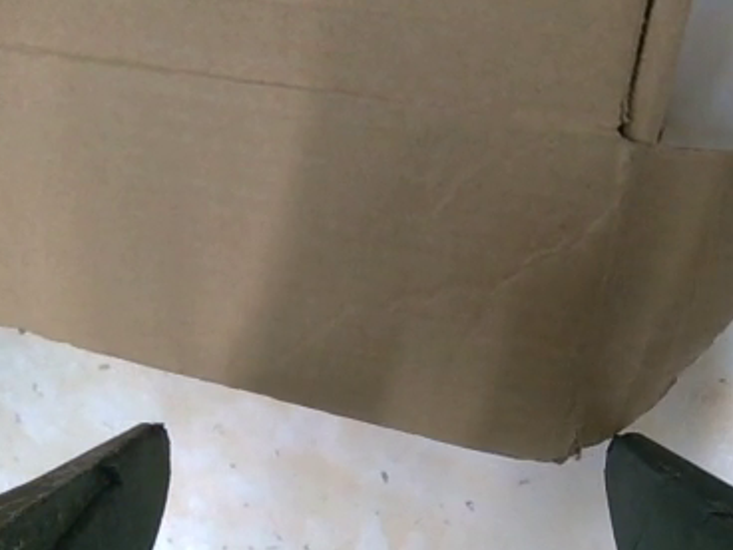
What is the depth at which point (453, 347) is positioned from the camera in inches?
5.24

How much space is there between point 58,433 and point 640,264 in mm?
199

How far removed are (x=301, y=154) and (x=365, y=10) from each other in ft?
0.083

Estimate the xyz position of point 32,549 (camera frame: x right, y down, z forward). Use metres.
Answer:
(-0.040, 0.033, 0.093)

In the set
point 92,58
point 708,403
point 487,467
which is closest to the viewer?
point 92,58

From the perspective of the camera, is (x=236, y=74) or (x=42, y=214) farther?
(x=42, y=214)

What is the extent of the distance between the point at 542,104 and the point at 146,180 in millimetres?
73

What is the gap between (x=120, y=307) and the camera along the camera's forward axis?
156 millimetres

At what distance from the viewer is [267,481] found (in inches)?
8.98

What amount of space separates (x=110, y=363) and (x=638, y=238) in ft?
0.562

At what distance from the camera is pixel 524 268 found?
0.414 feet

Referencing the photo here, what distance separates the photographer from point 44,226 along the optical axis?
0.159m

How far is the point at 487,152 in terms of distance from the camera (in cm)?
12.5

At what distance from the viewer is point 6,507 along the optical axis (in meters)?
0.100

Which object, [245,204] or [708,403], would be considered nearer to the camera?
[245,204]

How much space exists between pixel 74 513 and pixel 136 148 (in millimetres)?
70

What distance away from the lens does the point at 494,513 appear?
206 millimetres

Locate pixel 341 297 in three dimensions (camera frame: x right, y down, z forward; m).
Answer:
(-0.004, 0.004, 0.139)

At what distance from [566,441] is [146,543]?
3.01 inches

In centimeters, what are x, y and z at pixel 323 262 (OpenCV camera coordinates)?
(-0.7, -0.2, 13.8)

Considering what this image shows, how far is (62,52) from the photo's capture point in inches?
5.84

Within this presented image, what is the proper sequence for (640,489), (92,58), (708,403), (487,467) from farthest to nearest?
1. (487,467)
2. (708,403)
3. (92,58)
4. (640,489)

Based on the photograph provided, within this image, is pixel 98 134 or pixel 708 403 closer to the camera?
pixel 98 134
